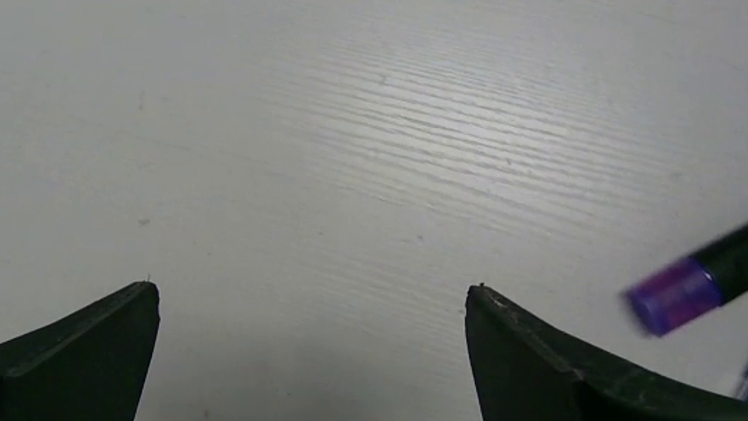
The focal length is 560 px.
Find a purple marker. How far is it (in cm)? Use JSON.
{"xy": [736, 264], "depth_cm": 25.0}
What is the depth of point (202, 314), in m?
0.29
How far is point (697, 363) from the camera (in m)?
0.27
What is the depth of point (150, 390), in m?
0.29
